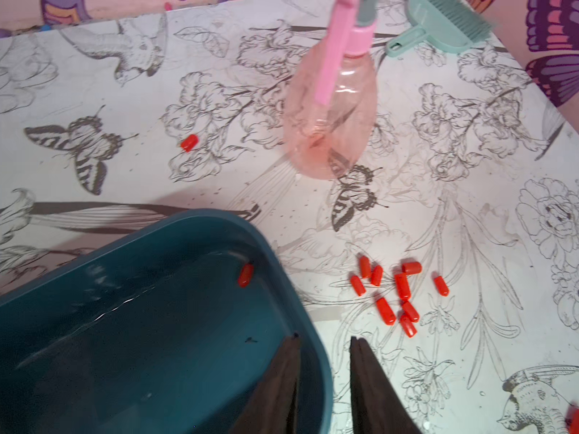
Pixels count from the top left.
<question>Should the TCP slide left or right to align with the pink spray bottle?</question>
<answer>With the gripper as reference, the pink spray bottle sits to the right.</answer>
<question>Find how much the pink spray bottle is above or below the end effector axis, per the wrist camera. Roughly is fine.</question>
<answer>In the tool frame, the pink spray bottle's up/down displacement from the approach line is 74 mm up.</answer>
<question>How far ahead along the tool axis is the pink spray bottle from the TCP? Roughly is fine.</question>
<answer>Along the tool axis, the pink spray bottle sits beyond the tool tip by 128 mm.</answer>
